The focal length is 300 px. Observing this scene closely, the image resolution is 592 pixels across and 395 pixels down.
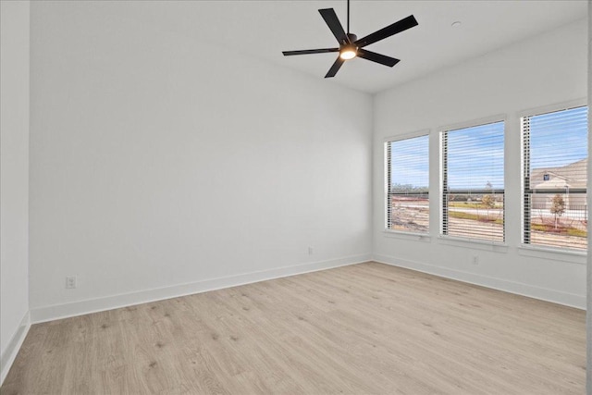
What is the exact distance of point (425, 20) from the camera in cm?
345

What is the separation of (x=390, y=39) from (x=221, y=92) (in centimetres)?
233

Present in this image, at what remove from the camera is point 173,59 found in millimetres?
3723

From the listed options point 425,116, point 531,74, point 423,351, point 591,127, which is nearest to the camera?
point 591,127

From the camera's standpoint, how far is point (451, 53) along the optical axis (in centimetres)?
418

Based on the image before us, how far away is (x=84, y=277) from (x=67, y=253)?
0.30m

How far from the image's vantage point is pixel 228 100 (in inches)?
163

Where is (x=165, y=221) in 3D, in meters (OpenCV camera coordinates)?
(-1.61, 0.30, 3.67)

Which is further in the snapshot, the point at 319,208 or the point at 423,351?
the point at 319,208

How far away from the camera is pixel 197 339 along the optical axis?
8.53 feet

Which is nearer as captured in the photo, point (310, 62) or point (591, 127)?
point (591, 127)

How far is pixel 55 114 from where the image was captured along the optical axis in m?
3.06

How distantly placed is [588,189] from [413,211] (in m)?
4.19

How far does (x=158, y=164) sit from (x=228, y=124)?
42.5 inches

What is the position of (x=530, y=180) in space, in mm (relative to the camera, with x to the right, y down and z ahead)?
(2997, -213, 3816)

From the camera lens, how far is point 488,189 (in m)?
4.23

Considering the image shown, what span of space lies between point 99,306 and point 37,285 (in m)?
0.60

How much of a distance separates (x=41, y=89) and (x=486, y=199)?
18.2 ft

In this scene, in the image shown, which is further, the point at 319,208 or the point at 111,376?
the point at 319,208

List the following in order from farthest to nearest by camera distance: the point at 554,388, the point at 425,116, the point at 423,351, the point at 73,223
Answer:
the point at 425,116 > the point at 73,223 > the point at 423,351 > the point at 554,388

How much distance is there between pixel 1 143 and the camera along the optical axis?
212 centimetres

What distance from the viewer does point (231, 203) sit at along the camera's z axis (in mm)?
4180

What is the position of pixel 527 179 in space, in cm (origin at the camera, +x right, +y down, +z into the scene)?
(298, -23, 384)
